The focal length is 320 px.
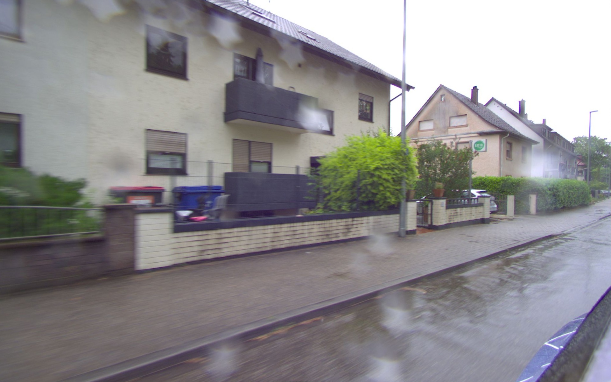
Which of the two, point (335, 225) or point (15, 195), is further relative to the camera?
point (335, 225)

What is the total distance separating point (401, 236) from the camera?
8848 millimetres

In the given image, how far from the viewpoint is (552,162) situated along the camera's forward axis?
133 feet

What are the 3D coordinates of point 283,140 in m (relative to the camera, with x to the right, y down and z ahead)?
(-0.70, -1.75, 12.36)

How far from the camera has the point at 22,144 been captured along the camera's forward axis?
7361 mm

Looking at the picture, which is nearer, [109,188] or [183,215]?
[183,215]

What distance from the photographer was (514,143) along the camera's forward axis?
29.0 m

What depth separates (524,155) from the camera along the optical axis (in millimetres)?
31087

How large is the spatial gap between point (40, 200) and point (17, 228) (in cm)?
54

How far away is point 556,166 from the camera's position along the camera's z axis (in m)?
38.0

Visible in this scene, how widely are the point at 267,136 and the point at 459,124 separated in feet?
78.4

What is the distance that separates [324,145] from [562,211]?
17.0 metres

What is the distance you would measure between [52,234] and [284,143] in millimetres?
8847

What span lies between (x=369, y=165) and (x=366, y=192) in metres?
0.77

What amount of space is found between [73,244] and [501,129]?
30042mm

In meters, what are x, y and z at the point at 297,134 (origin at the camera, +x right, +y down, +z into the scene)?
(-0.16, -2.05, 12.83)

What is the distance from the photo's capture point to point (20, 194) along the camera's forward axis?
4.27 meters

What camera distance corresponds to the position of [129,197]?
26.9 feet

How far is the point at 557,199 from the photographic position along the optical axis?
19.3 metres

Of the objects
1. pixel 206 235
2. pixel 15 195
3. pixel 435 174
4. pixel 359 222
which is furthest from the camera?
pixel 435 174

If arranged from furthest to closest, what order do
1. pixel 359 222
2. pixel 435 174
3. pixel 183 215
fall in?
pixel 435 174 > pixel 359 222 > pixel 183 215

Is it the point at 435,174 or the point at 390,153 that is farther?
the point at 435,174

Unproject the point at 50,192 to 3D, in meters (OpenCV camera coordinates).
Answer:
(-3.85, 0.08, 4.85)
